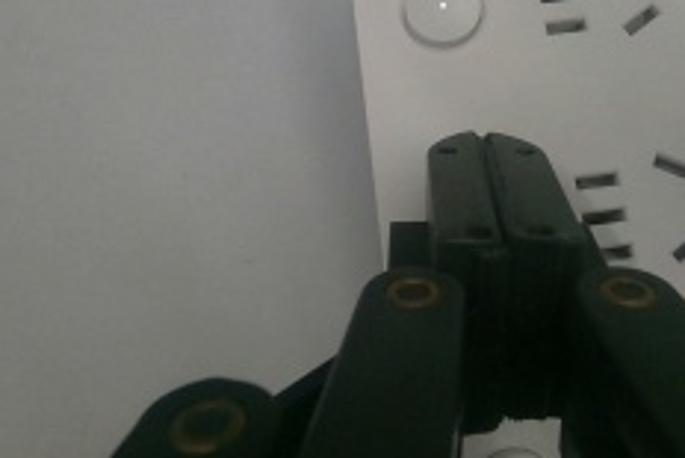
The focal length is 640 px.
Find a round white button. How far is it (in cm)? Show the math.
Pixel: (444, 10)
Edges: (403, 10), (482, 10)
Span in pixels = 482 - 403 = 79 px
Real span ~ 1.5 cm
Distance = focal length * real span / span in pixels = 640 * 1.5 / 79 = 12.2 cm
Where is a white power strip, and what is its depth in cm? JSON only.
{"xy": [553, 90], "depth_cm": 11.6}
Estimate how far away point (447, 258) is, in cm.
7.3
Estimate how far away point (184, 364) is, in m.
0.135
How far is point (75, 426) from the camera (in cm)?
13.2
